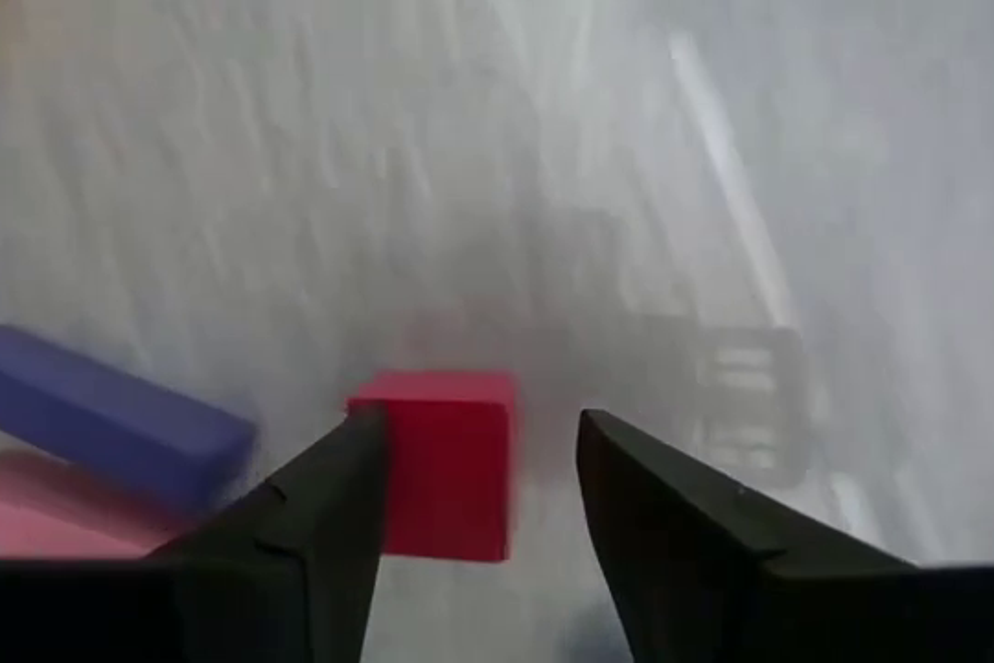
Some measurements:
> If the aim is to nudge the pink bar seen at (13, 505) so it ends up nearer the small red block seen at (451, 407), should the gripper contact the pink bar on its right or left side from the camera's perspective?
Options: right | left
left
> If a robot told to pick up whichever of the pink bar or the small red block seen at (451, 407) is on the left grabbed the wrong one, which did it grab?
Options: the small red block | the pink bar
the small red block
